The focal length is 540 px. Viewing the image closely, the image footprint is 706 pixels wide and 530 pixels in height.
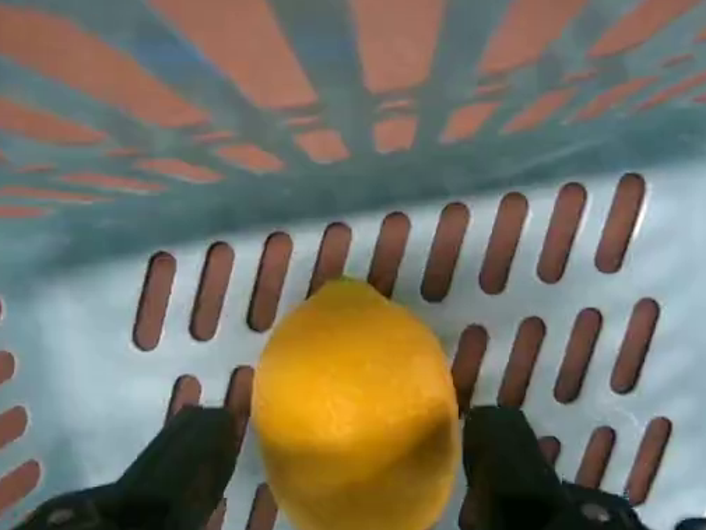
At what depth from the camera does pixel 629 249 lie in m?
0.193

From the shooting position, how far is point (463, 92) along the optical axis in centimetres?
10.7

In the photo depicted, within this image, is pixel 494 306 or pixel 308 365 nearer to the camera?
pixel 308 365

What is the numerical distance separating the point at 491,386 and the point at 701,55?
135mm

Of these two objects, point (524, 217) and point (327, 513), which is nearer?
point (327, 513)

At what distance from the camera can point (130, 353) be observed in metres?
0.209

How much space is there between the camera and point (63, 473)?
204mm

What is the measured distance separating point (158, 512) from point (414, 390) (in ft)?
0.248

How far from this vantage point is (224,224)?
0.659 ft

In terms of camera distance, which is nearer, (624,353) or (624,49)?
(624,49)

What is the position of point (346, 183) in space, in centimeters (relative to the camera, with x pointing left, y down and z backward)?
(0.2, -3.0, -19.6)

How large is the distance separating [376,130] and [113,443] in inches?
6.39

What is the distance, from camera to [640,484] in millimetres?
206

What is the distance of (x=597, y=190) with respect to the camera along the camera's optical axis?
191mm

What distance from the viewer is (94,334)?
0.208 m

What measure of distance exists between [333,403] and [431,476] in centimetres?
3.6

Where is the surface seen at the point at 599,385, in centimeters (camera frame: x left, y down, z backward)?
(-9.3, 4.6, -20.1)
